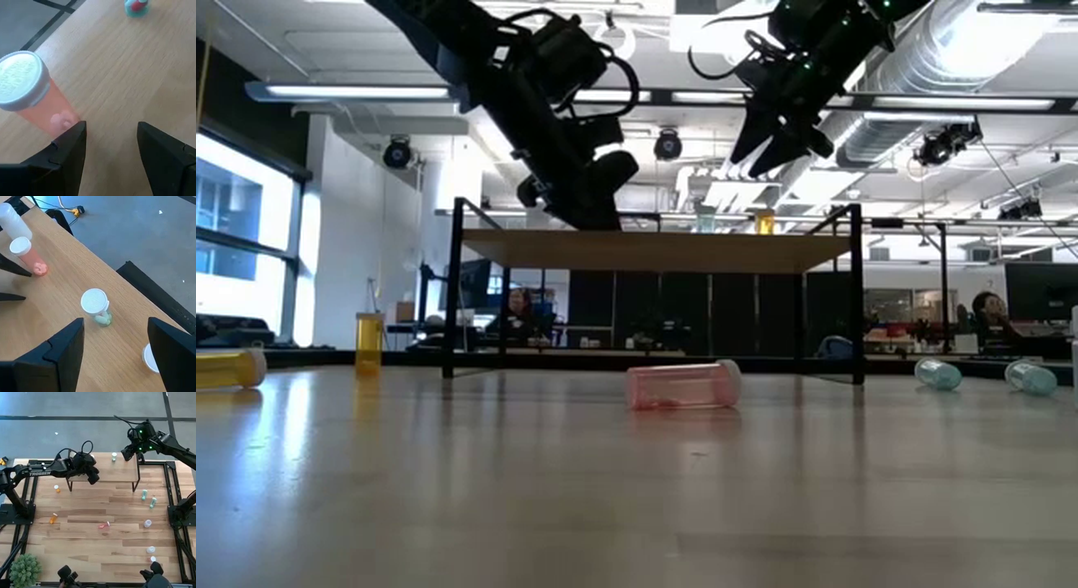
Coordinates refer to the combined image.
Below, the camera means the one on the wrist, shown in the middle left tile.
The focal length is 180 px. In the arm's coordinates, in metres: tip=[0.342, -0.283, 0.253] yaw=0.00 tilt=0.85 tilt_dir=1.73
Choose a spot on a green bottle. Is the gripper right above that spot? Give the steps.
Green bottle: pixel (97, 306)
Going straight down, the gripper lands at: (128, 352)
Error right in the picture: about -0.025 m
Error up in the picture: about 0.034 m
Picture right, in the arm's axes = (cos(yaw), sin(yaw)) = (cos(0.00), sin(0.00)) = (1.000, 0.000)
Picture up, in the arm's axes = (-sin(yaw), cos(yaw)) = (0.000, 1.000)
Move = error right * picture right + error up * picture up = -0.025 * (1.000, 0.000) + 0.034 * (0.000, 1.000) = (-0.025, 0.034) m
New position = tip + move = (0.342, -0.283) + (-0.025, 0.034) = (0.317, -0.249) m
Length of the move = sqrt((-0.025)^2 + 0.034^2) = 0.042 m
Lined up (within 0.02 m)? 0.042 >= 0.02, so no
